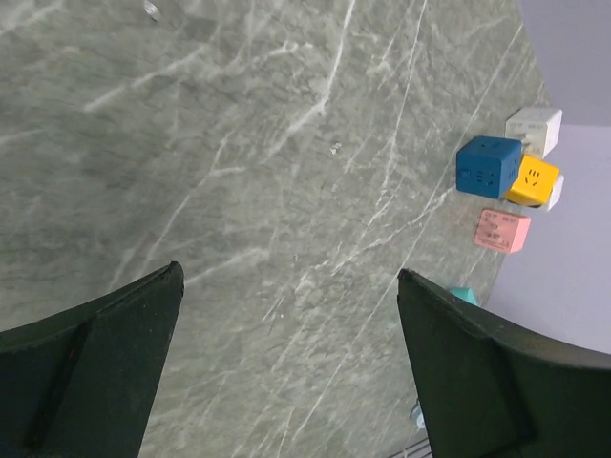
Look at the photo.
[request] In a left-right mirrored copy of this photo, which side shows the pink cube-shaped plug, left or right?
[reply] Left.
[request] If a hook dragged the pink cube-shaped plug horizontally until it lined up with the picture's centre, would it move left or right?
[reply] Left.
